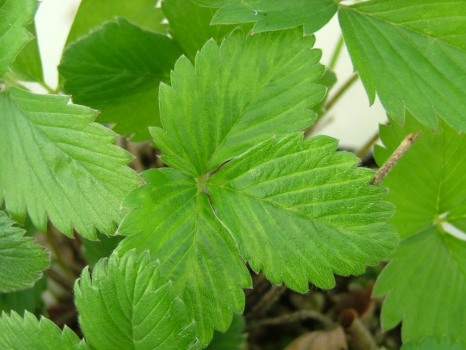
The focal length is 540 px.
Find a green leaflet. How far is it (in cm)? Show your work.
Location: (303, 211)
Endpoints: (212, 176), (395, 246)
Size in pixels = √((395 − 212)² + (246 − 176)²) = 196 px
Actual size ≈ 4.4 cm
Distance from the camera = focal length × actual size ÷ size in pixels = 540 × 4.4 ÷ 196 = 12.1 cm
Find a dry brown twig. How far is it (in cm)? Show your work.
Location: (394, 158)
Endpoints: (372, 184), (419, 130)
Size in pixels = √((419 − 372)² + (184 − 130)²) = 72 px
Actual size ≈ 1.7 cm
Distance from the camera = focal length × actual size ÷ size in pixels = 540 × 1.7 ÷ 72 = 12.8 cm
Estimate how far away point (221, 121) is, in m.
0.12
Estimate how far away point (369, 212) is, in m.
0.12
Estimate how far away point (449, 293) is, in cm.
14.6
